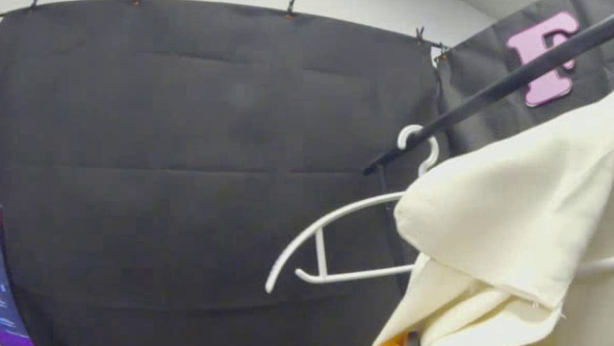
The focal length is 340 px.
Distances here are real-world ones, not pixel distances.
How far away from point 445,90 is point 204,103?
36.74 inches

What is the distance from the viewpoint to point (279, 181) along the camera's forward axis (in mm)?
945

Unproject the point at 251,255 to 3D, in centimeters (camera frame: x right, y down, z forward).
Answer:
(-15.7, 24.1, 85.1)

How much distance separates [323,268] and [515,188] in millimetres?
257

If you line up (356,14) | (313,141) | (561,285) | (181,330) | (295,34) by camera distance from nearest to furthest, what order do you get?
1. (561,285)
2. (181,330)
3. (313,141)
4. (295,34)
5. (356,14)

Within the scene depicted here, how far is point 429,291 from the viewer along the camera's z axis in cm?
12.3

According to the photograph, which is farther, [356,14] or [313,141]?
[356,14]

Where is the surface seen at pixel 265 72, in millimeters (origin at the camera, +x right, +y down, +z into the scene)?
(-156, -376, 1083)

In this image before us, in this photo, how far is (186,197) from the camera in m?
0.857

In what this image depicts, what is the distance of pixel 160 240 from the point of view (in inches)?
31.52

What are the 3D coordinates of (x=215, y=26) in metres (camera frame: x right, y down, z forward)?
(-0.376, -0.583, 1.093)

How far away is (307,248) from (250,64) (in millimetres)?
696

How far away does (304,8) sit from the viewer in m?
1.276

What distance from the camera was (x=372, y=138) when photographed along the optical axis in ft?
3.546

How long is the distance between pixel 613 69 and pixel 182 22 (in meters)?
1.407

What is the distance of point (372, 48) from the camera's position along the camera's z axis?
1259 millimetres

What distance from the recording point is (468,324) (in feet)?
0.357

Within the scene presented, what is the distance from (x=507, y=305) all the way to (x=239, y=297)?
0.809 m

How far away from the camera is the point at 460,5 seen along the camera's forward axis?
235.4cm

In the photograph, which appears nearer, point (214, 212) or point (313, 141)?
point (214, 212)

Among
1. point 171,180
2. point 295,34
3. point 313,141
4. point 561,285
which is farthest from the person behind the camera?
point 295,34

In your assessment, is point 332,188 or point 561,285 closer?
point 561,285

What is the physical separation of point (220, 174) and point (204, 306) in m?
0.397
